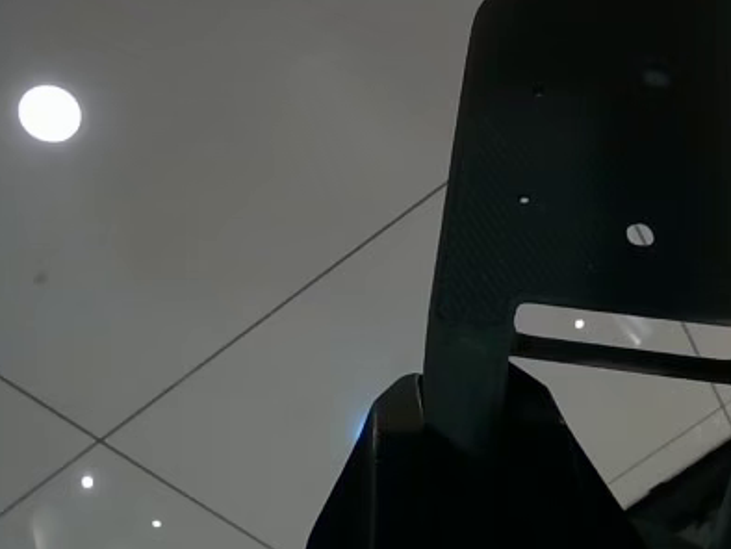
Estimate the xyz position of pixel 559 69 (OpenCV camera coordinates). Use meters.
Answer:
(0.023, -0.025, 0.089)

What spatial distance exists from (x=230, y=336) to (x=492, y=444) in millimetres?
675

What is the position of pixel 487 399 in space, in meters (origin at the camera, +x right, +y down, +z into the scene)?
(0.014, 0.014, 0.083)

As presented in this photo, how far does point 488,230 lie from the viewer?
0.085 m

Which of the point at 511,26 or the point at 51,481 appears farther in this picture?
the point at 51,481

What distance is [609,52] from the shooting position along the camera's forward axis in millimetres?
89

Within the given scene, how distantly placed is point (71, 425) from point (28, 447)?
5.1cm

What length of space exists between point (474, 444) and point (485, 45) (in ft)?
0.162

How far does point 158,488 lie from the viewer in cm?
86.2

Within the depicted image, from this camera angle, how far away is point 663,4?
90mm

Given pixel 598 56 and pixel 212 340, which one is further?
pixel 212 340

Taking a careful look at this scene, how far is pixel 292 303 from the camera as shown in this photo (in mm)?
748

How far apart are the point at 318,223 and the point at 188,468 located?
1.102 ft

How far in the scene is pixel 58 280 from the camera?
2.219ft

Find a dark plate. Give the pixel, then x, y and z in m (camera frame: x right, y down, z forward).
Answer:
[659,160], at (0.033, -0.013, 0.084)

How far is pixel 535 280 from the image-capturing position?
0.083 meters

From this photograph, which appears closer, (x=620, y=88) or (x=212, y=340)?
(x=620, y=88)

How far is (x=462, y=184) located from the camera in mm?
88
